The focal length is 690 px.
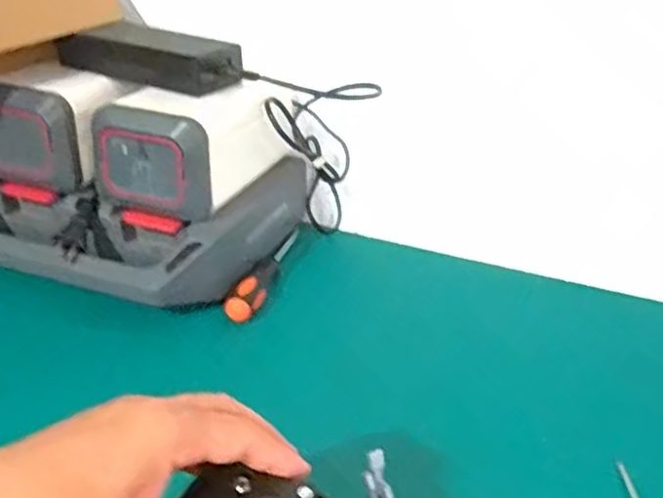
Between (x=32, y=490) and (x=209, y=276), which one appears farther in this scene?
(x=209, y=276)

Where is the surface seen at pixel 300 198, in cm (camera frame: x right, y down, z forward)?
(-3.4, -5.6, 76.6)

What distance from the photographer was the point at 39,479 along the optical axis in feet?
0.83

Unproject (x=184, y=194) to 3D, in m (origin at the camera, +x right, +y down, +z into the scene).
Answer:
(-0.126, -0.047, 0.601)

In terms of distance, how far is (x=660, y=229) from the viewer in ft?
2.24

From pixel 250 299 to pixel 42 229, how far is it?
0.710 feet

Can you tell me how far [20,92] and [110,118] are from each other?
93 mm

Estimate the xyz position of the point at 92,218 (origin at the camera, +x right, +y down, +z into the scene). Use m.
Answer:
(-0.220, -0.028, 0.646)

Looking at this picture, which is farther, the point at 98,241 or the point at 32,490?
the point at 98,241

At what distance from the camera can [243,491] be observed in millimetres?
316

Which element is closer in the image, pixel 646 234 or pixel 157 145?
pixel 157 145

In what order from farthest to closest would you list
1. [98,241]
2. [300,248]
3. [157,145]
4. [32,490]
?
[300,248] > [98,241] > [157,145] > [32,490]

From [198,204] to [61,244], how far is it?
12.3 cm

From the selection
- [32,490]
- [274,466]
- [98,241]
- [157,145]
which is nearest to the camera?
[32,490]

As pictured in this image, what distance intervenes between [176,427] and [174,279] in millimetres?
331

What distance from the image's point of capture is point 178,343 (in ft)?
2.05

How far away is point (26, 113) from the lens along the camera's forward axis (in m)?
0.62

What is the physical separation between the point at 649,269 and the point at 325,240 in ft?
1.11

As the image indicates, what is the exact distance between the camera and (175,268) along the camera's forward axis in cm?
59.1

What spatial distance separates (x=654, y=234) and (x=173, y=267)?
1.550 ft

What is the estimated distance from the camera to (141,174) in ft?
1.98

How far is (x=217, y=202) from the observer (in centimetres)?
62.0

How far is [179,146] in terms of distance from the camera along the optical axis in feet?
1.93
